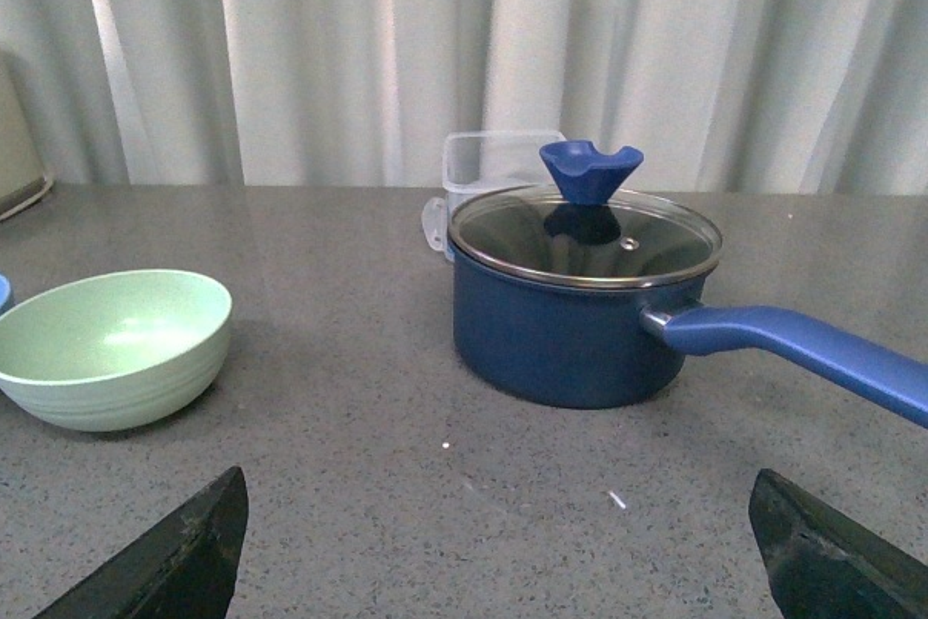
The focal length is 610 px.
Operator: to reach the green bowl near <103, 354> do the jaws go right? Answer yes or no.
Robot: no
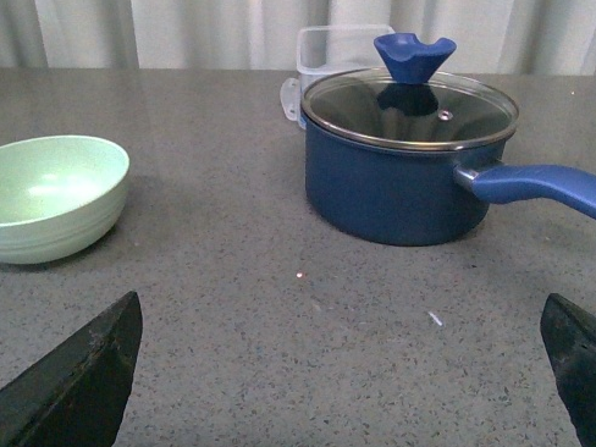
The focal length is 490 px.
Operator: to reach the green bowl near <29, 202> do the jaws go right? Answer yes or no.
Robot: no
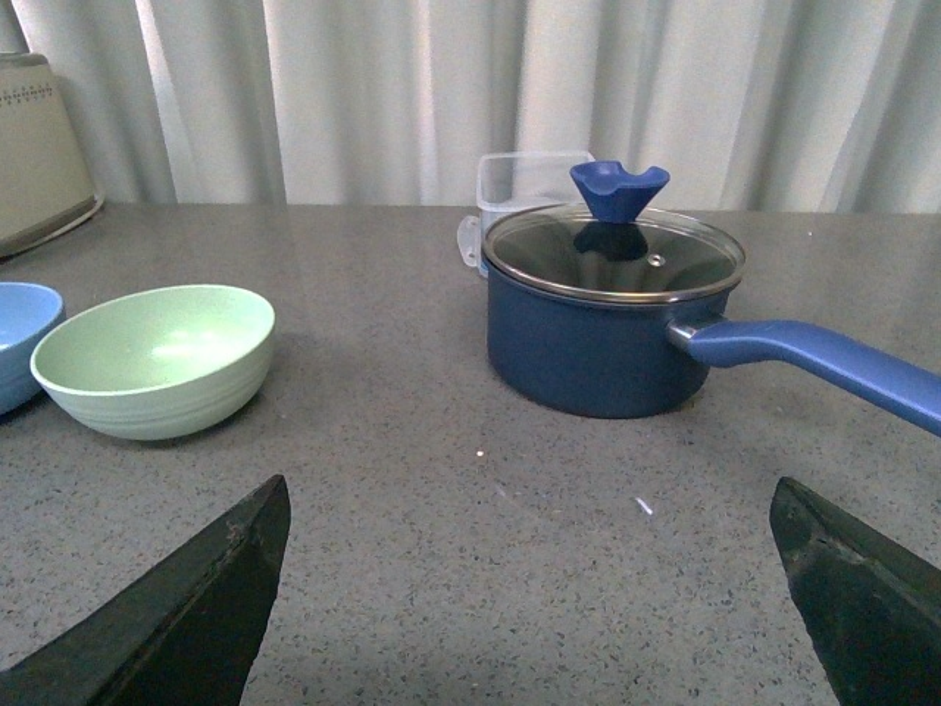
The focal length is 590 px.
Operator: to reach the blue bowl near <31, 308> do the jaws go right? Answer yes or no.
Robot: no
